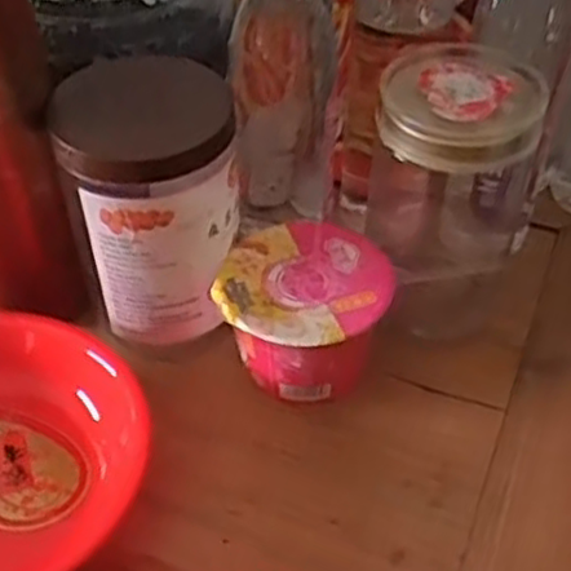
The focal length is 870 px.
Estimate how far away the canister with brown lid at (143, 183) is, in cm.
50.7
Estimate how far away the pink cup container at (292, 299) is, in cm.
51.6
